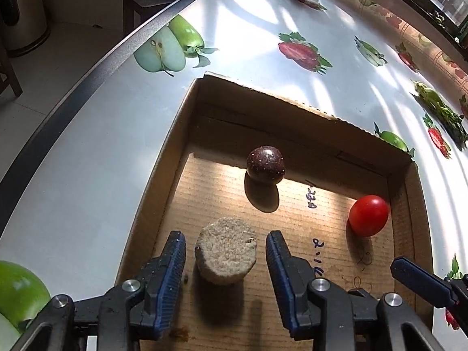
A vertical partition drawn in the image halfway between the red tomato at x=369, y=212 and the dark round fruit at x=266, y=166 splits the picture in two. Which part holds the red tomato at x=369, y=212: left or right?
right
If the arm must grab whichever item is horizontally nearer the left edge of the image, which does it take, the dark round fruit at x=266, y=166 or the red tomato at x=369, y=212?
the dark round fruit
